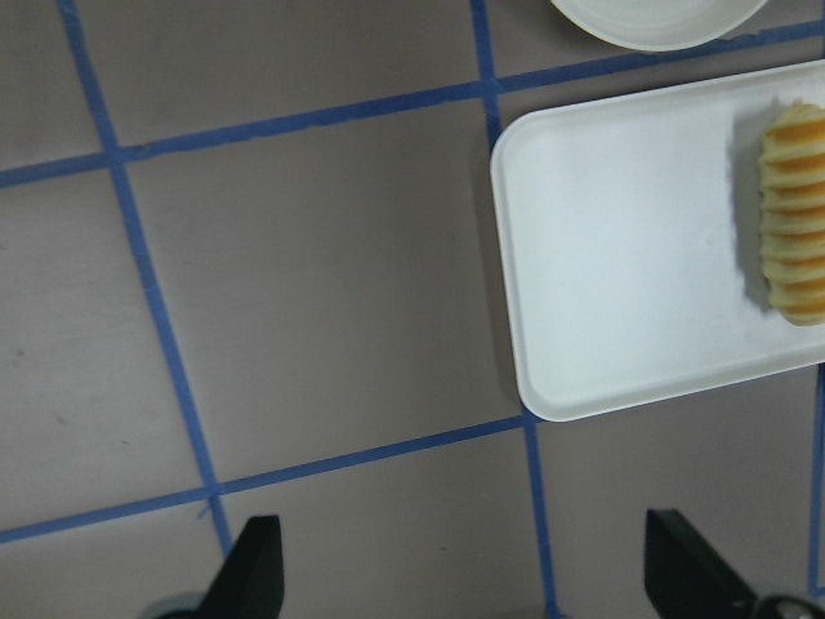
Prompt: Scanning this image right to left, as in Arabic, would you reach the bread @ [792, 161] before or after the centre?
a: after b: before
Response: b

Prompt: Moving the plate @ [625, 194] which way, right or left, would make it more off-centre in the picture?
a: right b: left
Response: a

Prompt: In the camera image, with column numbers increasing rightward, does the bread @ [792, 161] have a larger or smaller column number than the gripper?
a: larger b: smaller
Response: a

